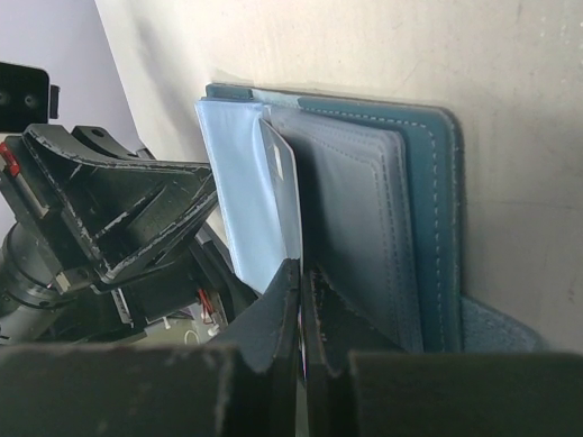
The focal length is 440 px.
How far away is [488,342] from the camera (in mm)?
92

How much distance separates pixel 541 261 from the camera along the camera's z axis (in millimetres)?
76

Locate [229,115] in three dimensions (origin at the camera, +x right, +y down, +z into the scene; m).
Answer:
(-0.025, -0.042, 0.178)

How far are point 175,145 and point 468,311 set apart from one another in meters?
0.290

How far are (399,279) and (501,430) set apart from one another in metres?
0.077

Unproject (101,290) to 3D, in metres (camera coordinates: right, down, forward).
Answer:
(-0.106, 0.040, 0.247)

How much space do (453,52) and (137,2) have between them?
276mm

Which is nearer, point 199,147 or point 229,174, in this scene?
point 229,174

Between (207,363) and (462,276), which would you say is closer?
(207,363)

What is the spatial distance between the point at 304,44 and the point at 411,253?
69 millimetres

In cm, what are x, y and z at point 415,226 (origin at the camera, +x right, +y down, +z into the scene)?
(2.8, 0.2, 9.9)

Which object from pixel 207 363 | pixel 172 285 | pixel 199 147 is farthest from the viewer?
pixel 172 285

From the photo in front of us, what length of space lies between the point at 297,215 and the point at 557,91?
85 mm

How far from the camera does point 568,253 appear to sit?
0.234 ft

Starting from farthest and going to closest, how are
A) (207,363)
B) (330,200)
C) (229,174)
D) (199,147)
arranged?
1. (199,147)
2. (229,174)
3. (330,200)
4. (207,363)

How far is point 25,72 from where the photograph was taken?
27.4cm

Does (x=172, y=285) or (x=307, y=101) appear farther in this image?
(x=172, y=285)

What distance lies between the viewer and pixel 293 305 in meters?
0.100

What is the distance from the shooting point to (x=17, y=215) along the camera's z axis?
0.794ft

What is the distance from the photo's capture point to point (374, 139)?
9.7cm

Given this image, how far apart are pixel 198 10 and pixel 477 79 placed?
0.509 ft

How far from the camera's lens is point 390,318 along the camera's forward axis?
11.5 cm

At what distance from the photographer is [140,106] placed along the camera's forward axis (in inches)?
17.29
